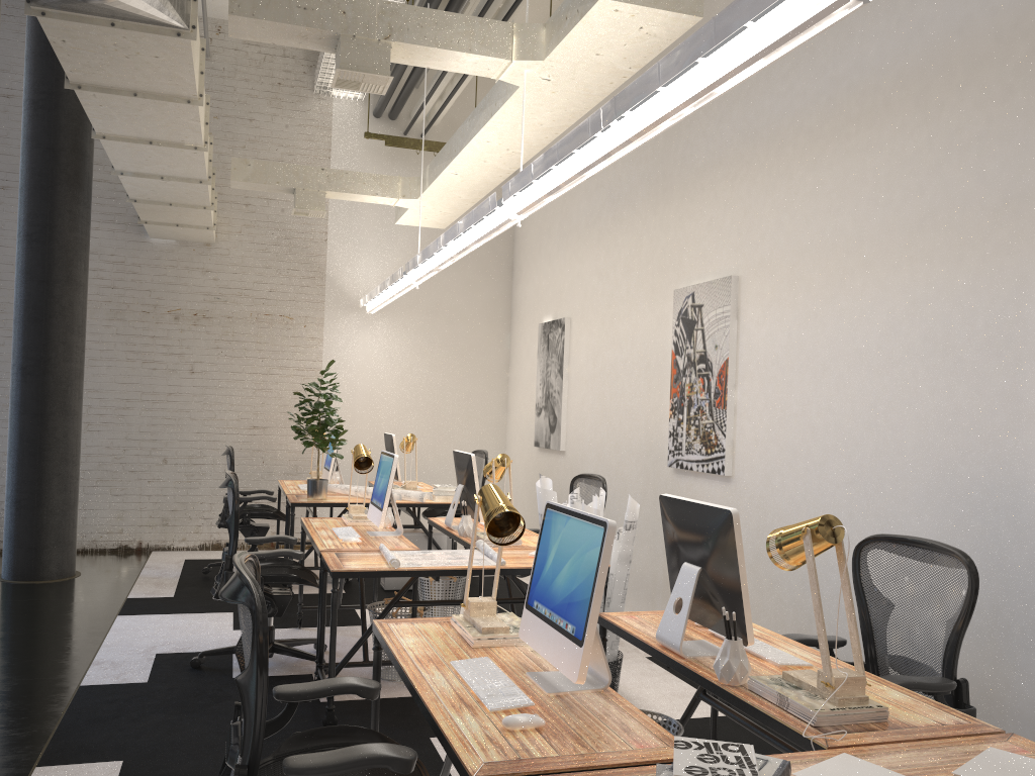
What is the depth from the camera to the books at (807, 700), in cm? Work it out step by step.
Opposite edges: (746, 684), (887, 720)
Real size parallel to the image plane ~ 38.7 cm
Apparent size = sqrt((887 - 746)**2 + (720 - 684)**2) = 146 px
Focal length ~ 900 px
Depth = focal length * real size / apparent size = 900 * 38.7 / 146 = 238.6 cm
